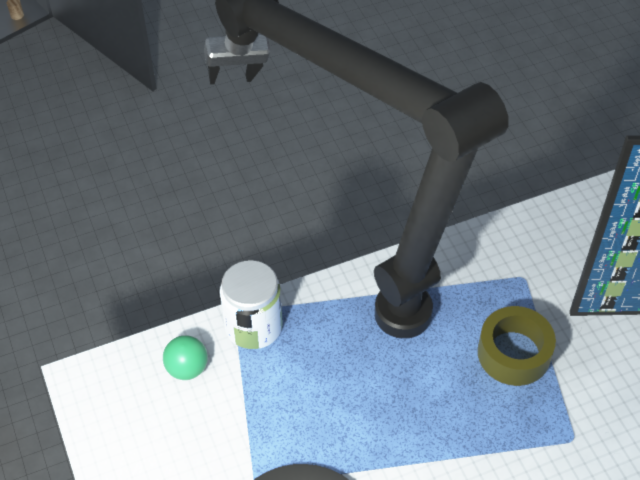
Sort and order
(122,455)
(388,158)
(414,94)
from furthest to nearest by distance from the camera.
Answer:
(388,158) → (122,455) → (414,94)

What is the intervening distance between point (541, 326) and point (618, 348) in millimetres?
134

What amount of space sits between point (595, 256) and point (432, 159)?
29.4cm

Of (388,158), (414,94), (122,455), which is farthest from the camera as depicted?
(388,158)

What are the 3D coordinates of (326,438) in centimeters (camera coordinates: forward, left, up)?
(160.6, -0.9, -28.7)

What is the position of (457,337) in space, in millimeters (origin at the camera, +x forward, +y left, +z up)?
(1706, -211, -150)

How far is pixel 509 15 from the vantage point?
10.451 feet

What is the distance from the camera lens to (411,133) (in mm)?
2919

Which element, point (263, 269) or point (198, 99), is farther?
point (198, 99)

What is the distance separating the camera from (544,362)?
162.4 centimetres

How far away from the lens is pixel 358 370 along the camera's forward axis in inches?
65.83

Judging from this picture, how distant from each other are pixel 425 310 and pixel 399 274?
0.122 m

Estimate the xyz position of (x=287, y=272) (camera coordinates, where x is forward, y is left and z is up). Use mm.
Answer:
(2657, 78, -78)

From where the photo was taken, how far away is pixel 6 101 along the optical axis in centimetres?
299.3

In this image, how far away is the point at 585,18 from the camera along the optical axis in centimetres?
317.7

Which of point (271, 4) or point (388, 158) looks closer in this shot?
point (271, 4)

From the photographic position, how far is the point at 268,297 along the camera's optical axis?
160.6cm

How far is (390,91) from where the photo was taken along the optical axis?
4.450ft

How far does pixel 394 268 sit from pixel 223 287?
0.250 meters

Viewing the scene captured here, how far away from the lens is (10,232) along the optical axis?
2731 mm

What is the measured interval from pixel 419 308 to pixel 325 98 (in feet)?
4.592

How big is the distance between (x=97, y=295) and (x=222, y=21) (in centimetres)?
110.2
